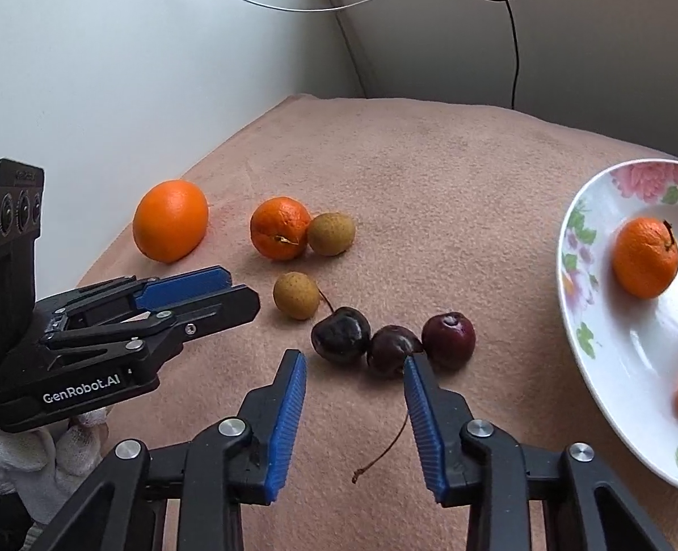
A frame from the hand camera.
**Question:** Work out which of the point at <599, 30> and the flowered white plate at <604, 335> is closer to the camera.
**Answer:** The flowered white plate at <604, 335>

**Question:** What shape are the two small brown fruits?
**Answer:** They are round, like little balls.

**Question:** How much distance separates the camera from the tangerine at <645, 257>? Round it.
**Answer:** 11 cm

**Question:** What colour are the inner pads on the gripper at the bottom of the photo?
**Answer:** Blue

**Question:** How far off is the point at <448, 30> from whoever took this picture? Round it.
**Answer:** 34 cm

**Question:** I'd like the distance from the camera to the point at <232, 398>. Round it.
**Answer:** 17 cm

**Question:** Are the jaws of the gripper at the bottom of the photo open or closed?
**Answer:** The jaws are open, with a gap between them.

